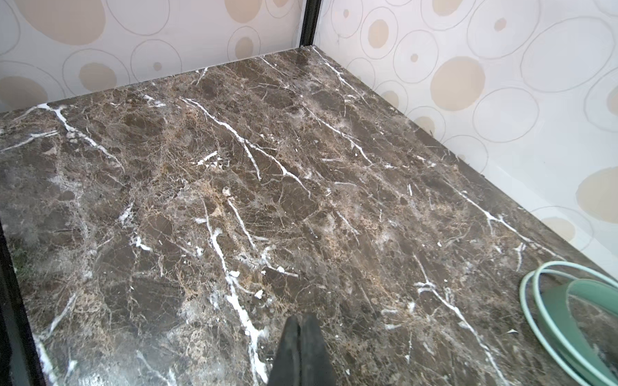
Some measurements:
Camera distance of the spot at pixel 300,85? No need to be exact.
56 centimeters
Camera distance of the spot at pixel 457,61? No need to be exact.
50 centimeters
Camera distance of the spot at pixel 555,222? No need to be exact.
50 centimeters
Camera distance of the spot at pixel 447,17? No need to be exact.
48 centimeters
Camera distance of the spot at pixel 432,231? No need to be exact.
40 centimeters
Camera distance of the spot at pixel 379,261? No need to be exact.
35 centimeters
If you measured straight from the spot at pixel 447,17 to the spot at pixel 457,61 with a ruler, what would you get? No need to be exact.
8 centimeters
